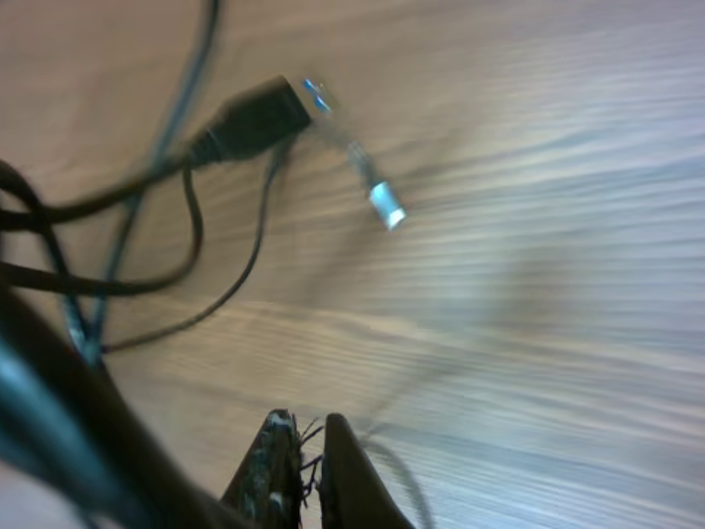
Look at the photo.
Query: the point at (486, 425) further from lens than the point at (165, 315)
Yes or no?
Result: no
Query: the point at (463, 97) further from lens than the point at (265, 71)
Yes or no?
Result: no
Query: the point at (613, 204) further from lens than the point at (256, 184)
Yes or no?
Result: no
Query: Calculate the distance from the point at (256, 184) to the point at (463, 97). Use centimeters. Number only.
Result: 16.5
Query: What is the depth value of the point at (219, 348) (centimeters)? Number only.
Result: 38.5
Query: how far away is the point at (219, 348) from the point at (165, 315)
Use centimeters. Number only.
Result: 6.4
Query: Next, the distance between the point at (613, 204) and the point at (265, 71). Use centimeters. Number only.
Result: 26.3
